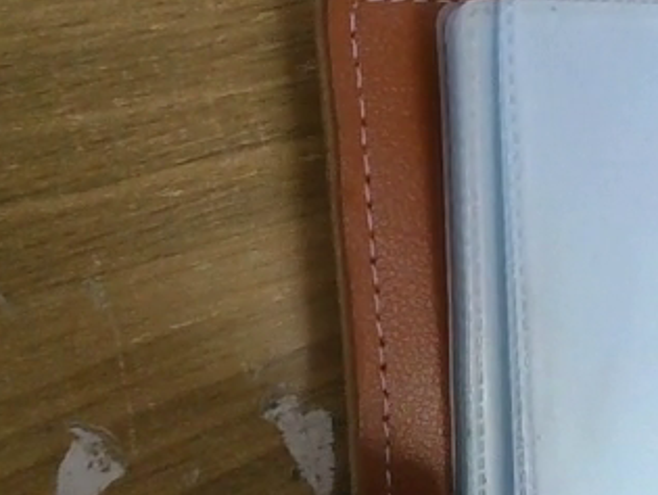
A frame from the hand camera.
What's the camera's distance to the spot at 644,308? In centimetres, please. Just the number. -> 9.8
What is the distance between the camera and the spot at 220,184? In centimetres, please. Just the number. -> 8.9
What is the distance between the camera and the spot at 414,439? In centimetres, please. Just the number. -> 9.5
I'm wondering how far the spot at 74,211 is from the spot at 272,237. In centimetres, please. Just the number. -> 2.1
What distance is the spot at 272,237 from the camera at? In centimetres, please. Just the number. -> 9.1
From where this photo was taken, how far away is the spot at 74,211? In centimetres, please. Just the number. -> 8.4
What is the distance between the camera and the spot at 76,374? In centimetres, please. Just the number. -> 8.5
does the spot at 241,218 exceed 4 centimeters in distance from the camera
Reply YES or NO. -> YES
